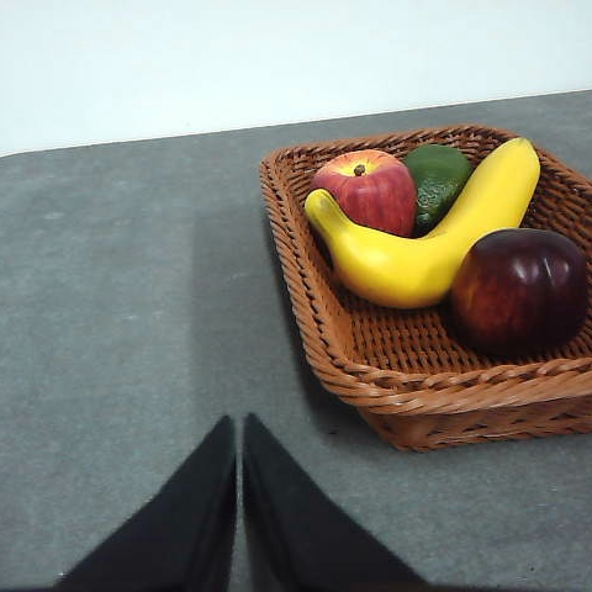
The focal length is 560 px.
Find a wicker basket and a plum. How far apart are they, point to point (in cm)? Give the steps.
Wicker basket: pixel (379, 389), depth ≈ 20.8 cm
Plum: pixel (521, 290), depth ≈ 26.1 cm
Offset in the image plane ≈ 8.7 cm
Depth offset = 26.1 - 20.8 = 5.3 cm
Distance = sqrt(offset in the image plane^2 + depth offset^2) = sqrt(8.7^2 + 5.3^2) = 10.2 cm
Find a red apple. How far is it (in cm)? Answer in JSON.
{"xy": [369, 190], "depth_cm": 33.5}
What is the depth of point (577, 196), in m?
0.340
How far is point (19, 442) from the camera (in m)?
0.286
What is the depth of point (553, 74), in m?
0.701
